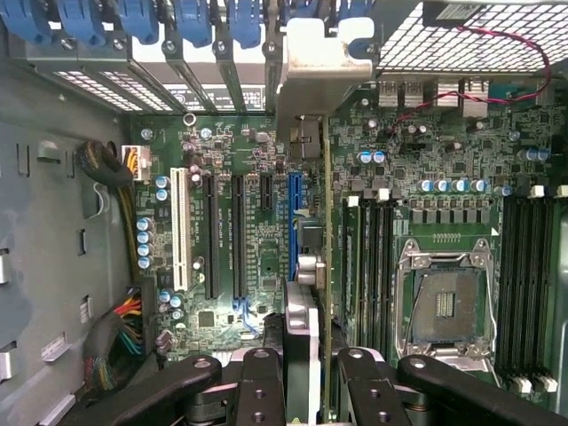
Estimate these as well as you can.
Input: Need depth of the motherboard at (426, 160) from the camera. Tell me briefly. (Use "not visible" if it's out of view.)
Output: Roughly 25.6 cm.
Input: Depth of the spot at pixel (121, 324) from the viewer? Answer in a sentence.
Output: I'd say 20.7 cm.
